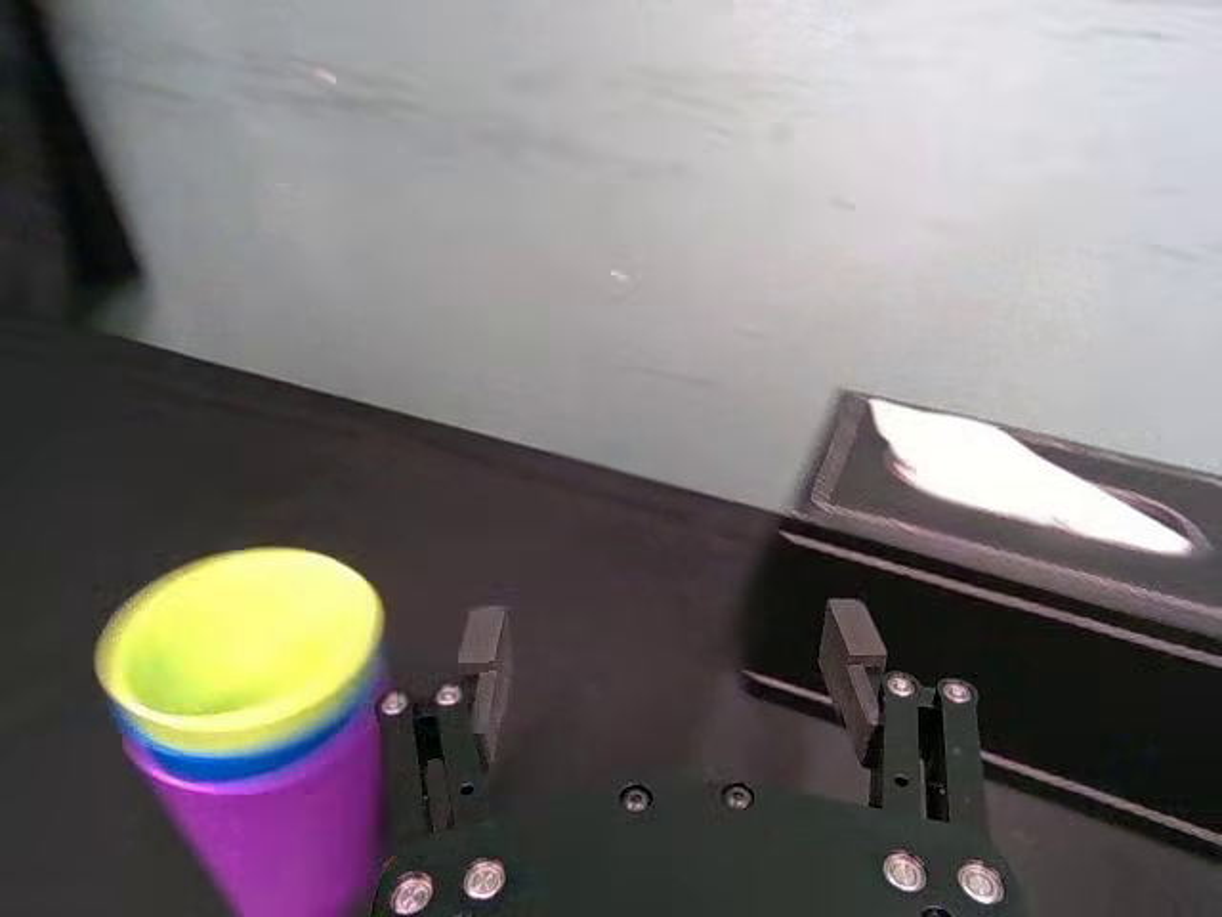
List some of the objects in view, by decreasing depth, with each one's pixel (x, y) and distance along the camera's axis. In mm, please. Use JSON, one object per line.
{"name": "black tissue box", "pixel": [1095, 665], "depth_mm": 253}
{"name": "yellow cup", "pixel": [252, 648], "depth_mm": 224}
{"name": "purple cup", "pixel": [300, 839], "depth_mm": 195}
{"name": "blue cup", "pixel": [191, 767], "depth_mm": 172}

